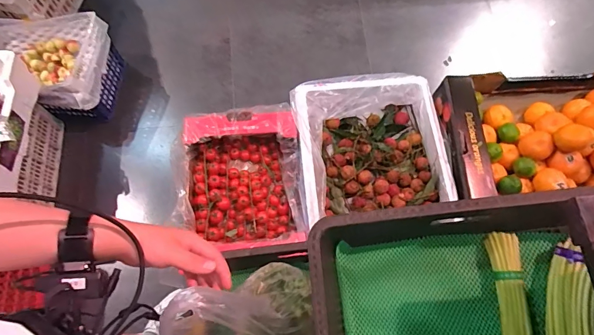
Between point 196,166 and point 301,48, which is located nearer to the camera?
point 196,166

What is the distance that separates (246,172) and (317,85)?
0.296 metres

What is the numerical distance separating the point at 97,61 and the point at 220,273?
4.638 ft

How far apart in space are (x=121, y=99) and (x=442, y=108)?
4.759 ft

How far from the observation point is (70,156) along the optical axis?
172.0cm

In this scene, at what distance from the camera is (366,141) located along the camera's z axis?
967 millimetres

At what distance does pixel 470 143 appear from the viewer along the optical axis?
0.900 metres

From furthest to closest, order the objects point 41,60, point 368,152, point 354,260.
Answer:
point 41,60
point 368,152
point 354,260

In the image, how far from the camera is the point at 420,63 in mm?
1795

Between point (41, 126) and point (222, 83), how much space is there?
2.526 feet

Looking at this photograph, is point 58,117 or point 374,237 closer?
point 374,237

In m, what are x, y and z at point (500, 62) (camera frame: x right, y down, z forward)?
(0.974, -0.505, 1.825)

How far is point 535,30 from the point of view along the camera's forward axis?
1.852m

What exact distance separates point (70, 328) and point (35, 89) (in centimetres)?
119.2

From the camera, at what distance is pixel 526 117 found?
1.012 meters

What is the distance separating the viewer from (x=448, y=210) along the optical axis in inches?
18.80

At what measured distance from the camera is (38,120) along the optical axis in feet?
5.140

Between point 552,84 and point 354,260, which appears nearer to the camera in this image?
point 354,260

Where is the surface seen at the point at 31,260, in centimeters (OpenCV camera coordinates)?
(-30.0, 10.4, 43.1)

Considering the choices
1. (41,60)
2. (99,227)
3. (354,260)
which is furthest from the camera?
(41,60)

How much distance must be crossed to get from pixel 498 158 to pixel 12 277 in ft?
4.080

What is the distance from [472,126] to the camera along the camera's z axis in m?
0.912

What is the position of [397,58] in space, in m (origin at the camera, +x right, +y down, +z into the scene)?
(0.476, -0.517, 1.811)
